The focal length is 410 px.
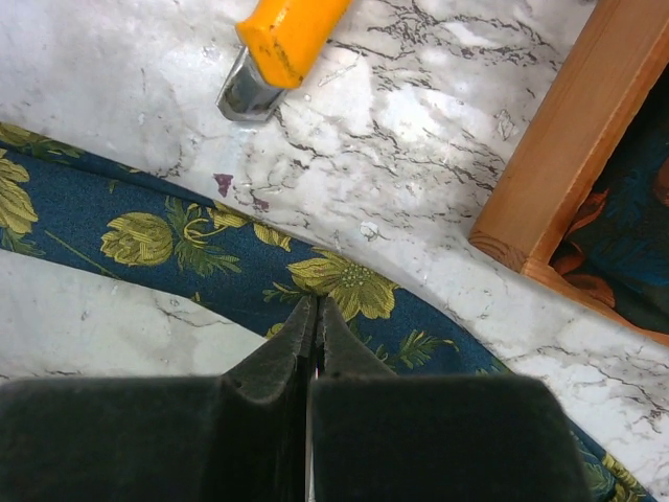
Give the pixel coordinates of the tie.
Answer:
(158, 224)

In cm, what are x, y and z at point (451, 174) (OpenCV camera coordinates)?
(4.6, -3.2, 16.7)

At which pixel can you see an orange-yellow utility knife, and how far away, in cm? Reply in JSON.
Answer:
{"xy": [283, 43], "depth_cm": 13.5}

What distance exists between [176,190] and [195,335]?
63 mm

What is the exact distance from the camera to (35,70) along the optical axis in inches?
5.96

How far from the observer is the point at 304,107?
158mm

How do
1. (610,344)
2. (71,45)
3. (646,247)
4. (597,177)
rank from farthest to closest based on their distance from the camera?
(610,344), (71,45), (597,177), (646,247)

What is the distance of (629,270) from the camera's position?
0.10 m

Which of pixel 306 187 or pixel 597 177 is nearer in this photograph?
pixel 597 177

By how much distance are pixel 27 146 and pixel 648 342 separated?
27.8cm

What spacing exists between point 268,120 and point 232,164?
2.2 cm

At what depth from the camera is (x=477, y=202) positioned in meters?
0.17

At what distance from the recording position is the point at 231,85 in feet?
0.47

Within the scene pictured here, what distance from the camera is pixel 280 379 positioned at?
0.08m

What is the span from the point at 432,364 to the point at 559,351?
2.47 inches

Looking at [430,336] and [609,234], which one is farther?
[430,336]

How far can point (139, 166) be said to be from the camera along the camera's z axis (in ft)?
0.53

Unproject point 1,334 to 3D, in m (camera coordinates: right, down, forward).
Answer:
(-0.145, 0.035, 0.175)

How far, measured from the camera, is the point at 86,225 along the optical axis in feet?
0.52
